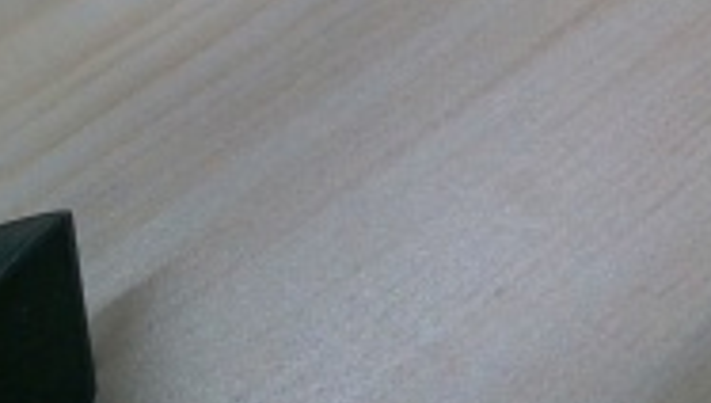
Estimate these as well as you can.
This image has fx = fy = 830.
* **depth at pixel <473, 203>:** 4.5 inches
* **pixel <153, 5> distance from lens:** 5.3 inches
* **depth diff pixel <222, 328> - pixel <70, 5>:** -0.9 inches
